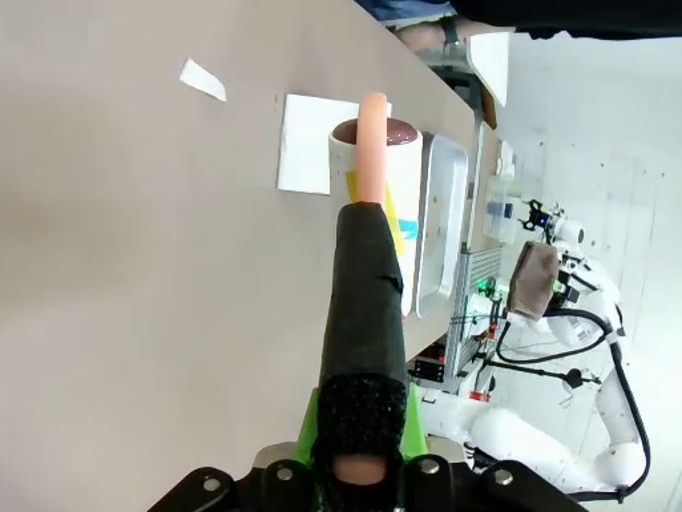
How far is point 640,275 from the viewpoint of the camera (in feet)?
10.718

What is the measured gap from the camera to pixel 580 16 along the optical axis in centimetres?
65.3

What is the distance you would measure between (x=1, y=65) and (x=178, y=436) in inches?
13.98

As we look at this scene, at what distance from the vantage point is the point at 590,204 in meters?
3.433

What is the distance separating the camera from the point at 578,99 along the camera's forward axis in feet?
11.141

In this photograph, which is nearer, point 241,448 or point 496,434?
point 241,448

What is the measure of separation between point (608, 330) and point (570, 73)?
3.062m

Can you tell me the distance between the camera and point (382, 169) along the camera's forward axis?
0.181 m

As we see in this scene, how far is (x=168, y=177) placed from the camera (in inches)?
14.64

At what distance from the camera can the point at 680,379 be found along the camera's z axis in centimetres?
309.9

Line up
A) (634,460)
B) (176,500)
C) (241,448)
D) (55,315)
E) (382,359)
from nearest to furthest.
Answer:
(176,500)
(382,359)
(55,315)
(241,448)
(634,460)

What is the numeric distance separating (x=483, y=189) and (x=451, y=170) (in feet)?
3.964

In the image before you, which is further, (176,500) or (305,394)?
(305,394)

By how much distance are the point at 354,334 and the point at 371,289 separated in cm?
1.9

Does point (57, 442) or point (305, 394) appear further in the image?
point (305, 394)

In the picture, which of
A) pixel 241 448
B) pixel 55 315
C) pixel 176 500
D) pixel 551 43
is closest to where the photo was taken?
pixel 176 500

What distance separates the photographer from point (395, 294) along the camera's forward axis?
0.458 feet

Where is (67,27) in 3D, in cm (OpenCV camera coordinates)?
(-18.3, -15.5, 26.2)

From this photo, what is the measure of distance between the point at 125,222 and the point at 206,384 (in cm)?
19.1

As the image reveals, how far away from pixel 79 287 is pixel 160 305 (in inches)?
3.31

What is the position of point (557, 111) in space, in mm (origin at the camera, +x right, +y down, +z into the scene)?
(1747, -1162, 3495)

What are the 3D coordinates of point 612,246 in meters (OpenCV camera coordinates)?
(2.126, -0.076, 3.370)

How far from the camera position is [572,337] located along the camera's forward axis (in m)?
1.166
